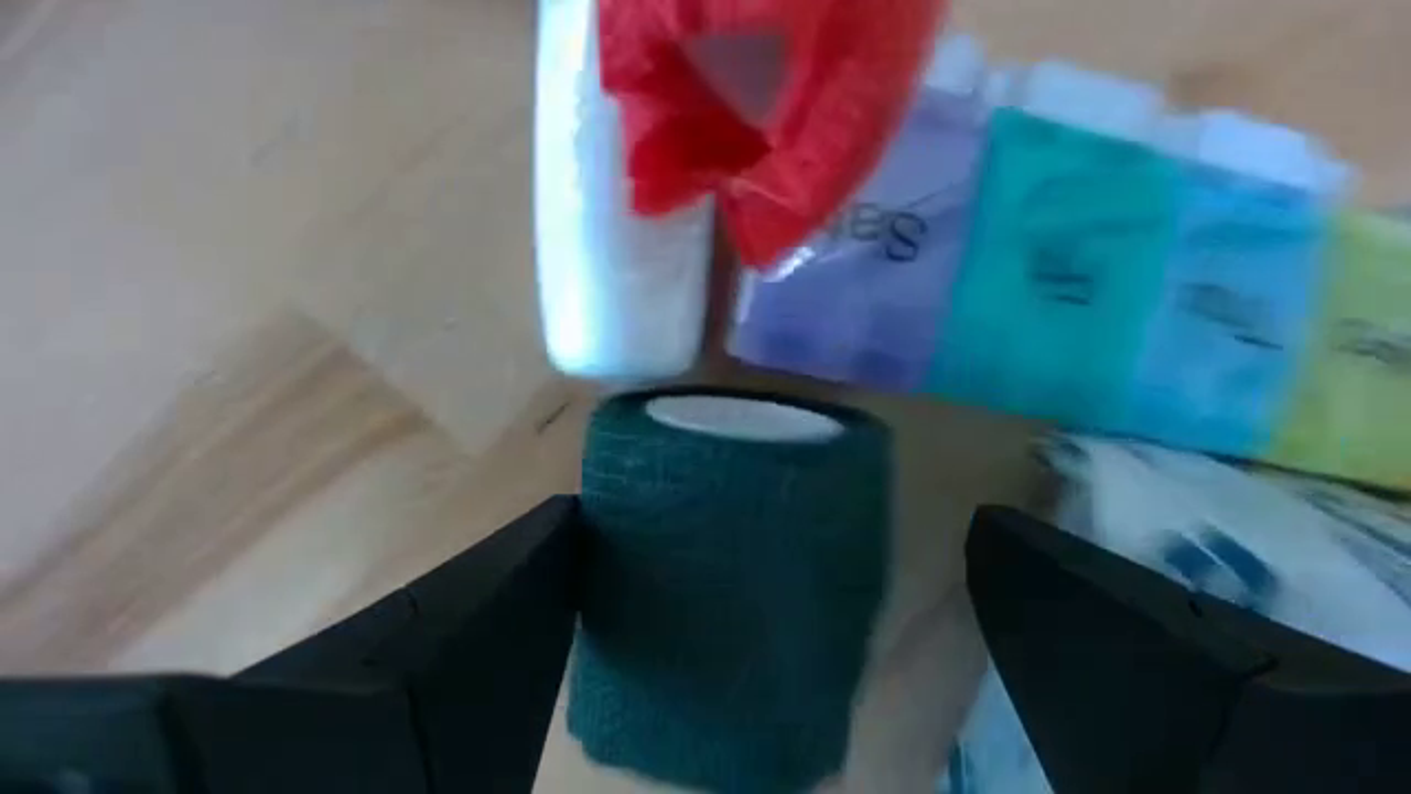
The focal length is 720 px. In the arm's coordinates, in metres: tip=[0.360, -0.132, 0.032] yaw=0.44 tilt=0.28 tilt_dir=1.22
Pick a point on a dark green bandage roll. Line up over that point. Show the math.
Dark green bandage roll: at (730, 576)
Spot straight below the gripper: (777, 528)
Error right in the image ≈ -0.011 m
Error up in the image ≈ -0.002 m
Image right, in the arm's axes = (cos(yaw), sin(yaw)) = (cos(0.44), sin(0.44)) = (0.905, 0.426)
Image up, in the arm's axes = (-sin(yaw), cos(yaw)) = (-0.426, 0.905)
Move = error right * image right + error up * image up = -0.011 * (0.905, 0.426) + (-0.002) * (-0.426, 0.905) = (-0.009, -0.006) m
Target = tip + move = (0.360, -0.132) + (-0.009, -0.006) = (0.351, -0.138) m
Distance to move = sqrt((-0.009)^2 + (-0.006)^2) = 0.011 m
Lined up to begin with (within 0.02 m)? 0.011 < 0.02, so yes
